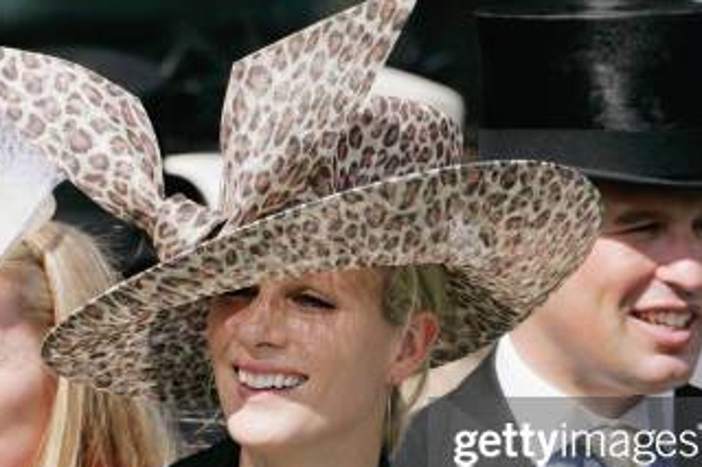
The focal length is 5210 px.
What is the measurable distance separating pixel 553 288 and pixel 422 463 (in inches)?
19.2

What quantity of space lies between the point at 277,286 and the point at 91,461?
1.34 meters

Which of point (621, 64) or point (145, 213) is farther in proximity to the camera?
point (621, 64)

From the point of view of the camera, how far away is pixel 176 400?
22.5 feet

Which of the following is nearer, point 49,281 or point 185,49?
point 49,281

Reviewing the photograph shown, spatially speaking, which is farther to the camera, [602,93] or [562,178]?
[602,93]

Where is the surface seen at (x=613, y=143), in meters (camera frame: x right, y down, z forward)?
(0.37, -0.13, 7.45)

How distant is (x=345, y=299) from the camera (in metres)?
6.25

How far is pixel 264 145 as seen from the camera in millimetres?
6181

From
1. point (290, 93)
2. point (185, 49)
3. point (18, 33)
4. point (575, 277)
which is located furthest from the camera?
point (18, 33)

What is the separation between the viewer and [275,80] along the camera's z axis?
627 cm

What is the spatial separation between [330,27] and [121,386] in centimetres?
77

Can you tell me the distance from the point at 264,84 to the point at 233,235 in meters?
0.36

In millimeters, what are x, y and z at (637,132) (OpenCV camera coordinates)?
(410, -144, 7464)

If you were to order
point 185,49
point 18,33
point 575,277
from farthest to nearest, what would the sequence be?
1. point 18,33
2. point 185,49
3. point 575,277

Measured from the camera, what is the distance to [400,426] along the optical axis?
7021mm

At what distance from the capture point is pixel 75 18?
22633mm

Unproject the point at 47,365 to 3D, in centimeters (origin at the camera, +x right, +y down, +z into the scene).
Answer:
(-39, 17, 664)

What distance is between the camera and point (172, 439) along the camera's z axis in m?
7.73

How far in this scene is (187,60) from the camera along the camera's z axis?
1033 centimetres

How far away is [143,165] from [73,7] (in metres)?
16.4

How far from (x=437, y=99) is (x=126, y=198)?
3.64 metres

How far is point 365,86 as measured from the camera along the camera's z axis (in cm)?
616
